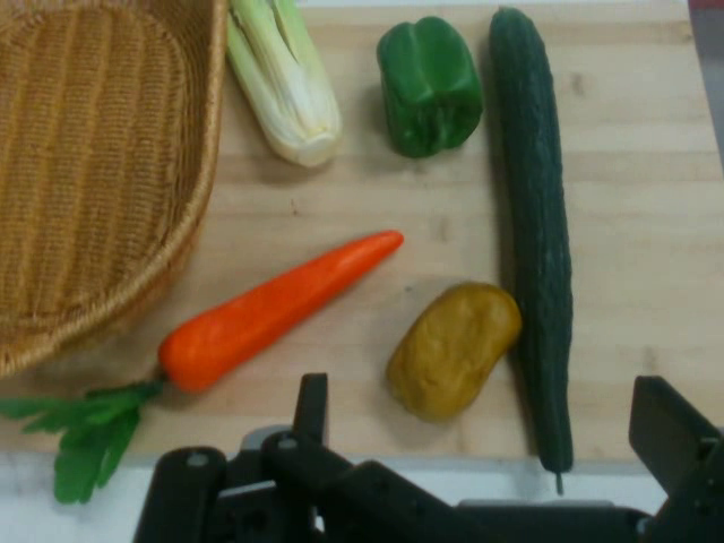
Length of the straight line joining the spot at x=44, y=84 and the potato at x=454, y=351 (inches)? Round it. Leave out the unit.
Answer: 15
Length of the straight line joining the spot at x=540, y=431 and the spot at x=74, y=353 (inches)? Round it. Leave out the unit.
Answer: 12
Length of the straight line joining the spot at x=455, y=491 and the spot at x=612, y=267 (inches)? Round it. Leave out the unit.
Answer: 7
Length of the straight line joining the spot at x=279, y=253 and the spot at x=221, y=441 (inches)? Round it. Leave out the unit.
Answer: 5
Does the potato at x=454, y=351 appear deeper in the image than the spot at x=44, y=84?
Answer: No
How much distance separates the camera from the spot at x=74, y=353 (inches)? Round it. Leave out the unit.
Answer: 18
Depth of the spot at x=279, y=253 from the viewer (inches)? Round it. Leave out the unit.
Answer: 18
How far is the spot at x=612, y=267 from where the picture was taken (inches)? Round it. Leave out the unit.
Answer: 18
